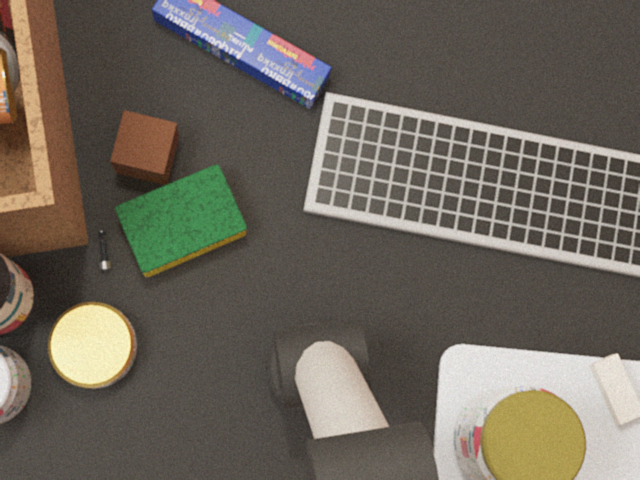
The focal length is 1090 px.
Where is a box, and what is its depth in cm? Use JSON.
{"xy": [245, 46], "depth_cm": 114.4}
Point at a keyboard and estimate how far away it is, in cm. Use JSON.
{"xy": [476, 184], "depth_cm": 115.7}
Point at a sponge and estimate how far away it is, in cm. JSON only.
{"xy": [181, 220], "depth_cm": 110.5}
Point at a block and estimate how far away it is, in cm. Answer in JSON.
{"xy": [616, 389], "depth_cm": 90.5}
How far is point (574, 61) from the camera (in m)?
1.206
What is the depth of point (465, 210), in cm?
115.2
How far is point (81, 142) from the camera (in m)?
1.148
